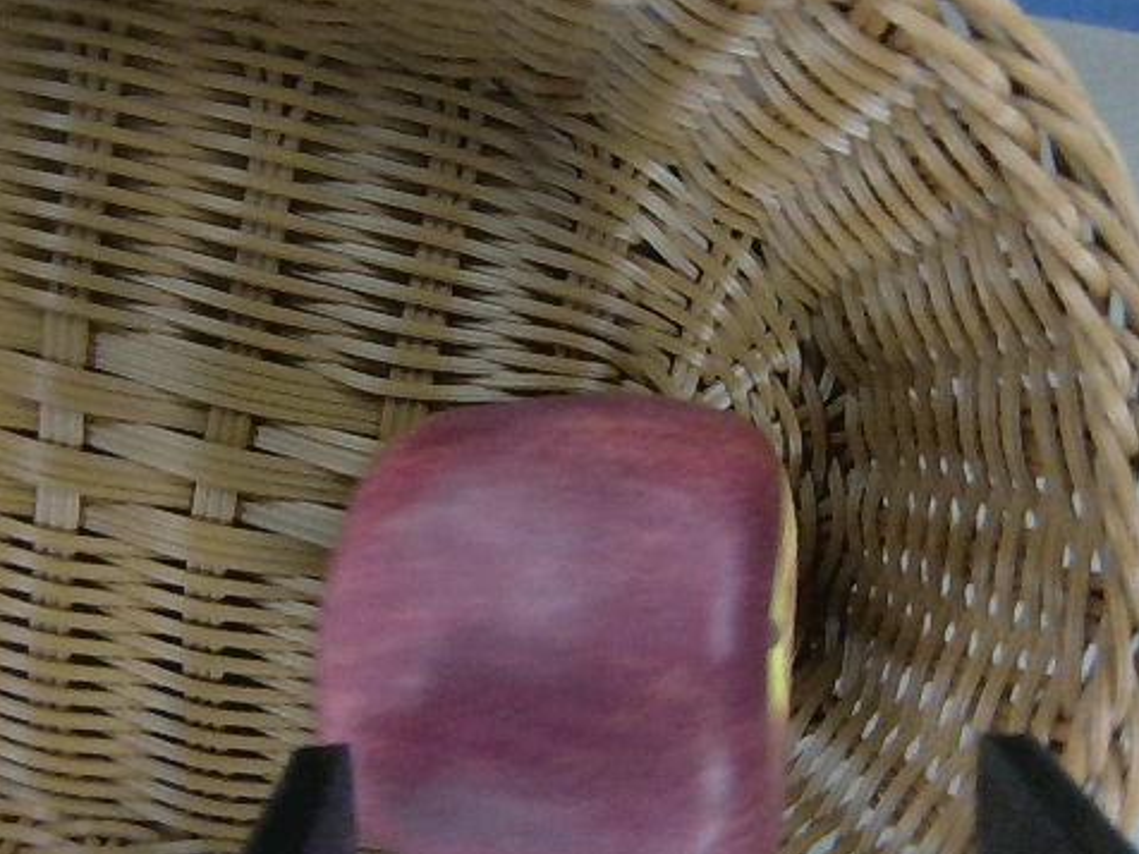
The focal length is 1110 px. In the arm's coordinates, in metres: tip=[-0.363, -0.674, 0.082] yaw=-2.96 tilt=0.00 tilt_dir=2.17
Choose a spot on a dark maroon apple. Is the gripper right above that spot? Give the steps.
Dark maroon apple: at (558, 601)
Spot straight below the gripper: (658, 773)
Gap right in the image ≈ -0.014 m
Gap up in the image ≈ 0.026 m
Image right, in the arm's axes = (cos(yaw), sin(yaw)) = (cos(-2.96), sin(-2.96)) = (-0.984, -0.181)
Image up, in the arm's axes = (-sin(yaw), cos(yaw)) = (0.181, -0.984)
Move = gap right × image right + gap up × image up = -0.014 × (-0.984, -0.181) + 0.026 × (0.181, -0.984) = (0.018, -0.023) m
Target = tip + move = (-0.363, -0.674) + (0.018, -0.023) = (-0.345, -0.697) m
Distance to move = √(0.018² + (-0.023)²) = 0.029 m
Lined up (within 0.02 m)? 0.029 ≥ 0.02, so no
